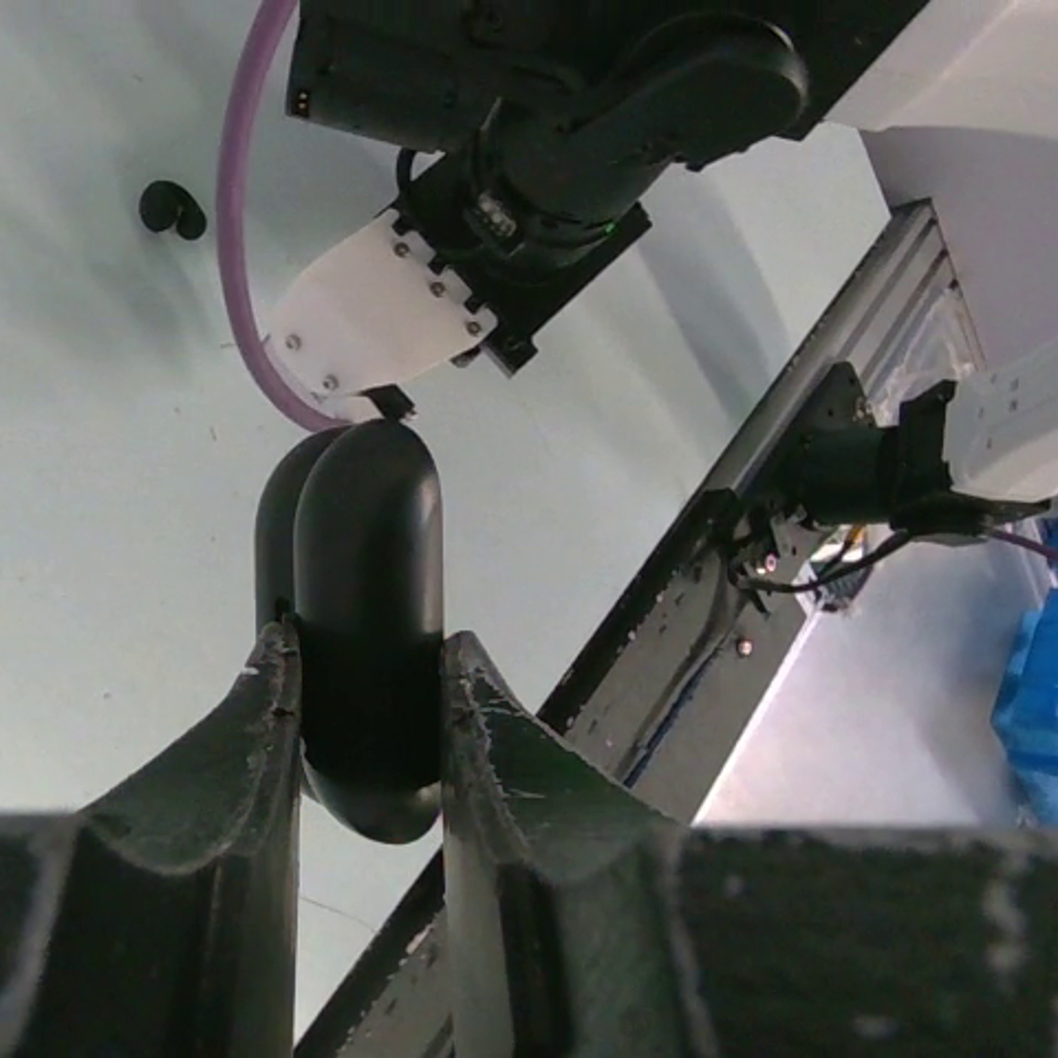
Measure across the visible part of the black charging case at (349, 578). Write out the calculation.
Real span: about 6.0 cm
Edges: (349, 428), (349, 827)
Span in pixels = 827 - 428 = 399 px
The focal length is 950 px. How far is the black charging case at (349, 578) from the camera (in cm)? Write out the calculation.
Depth = focal length * real span / span in pixels = 950 * 6.0 / 399 = 14.3 cm
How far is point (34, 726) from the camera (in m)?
0.341
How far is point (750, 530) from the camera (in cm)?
59.0
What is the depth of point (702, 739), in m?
0.567
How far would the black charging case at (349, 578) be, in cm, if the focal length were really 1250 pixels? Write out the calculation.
Depth = focal length * real span / span in pixels = 1250 * 6.0 / 399 = 18.8 cm
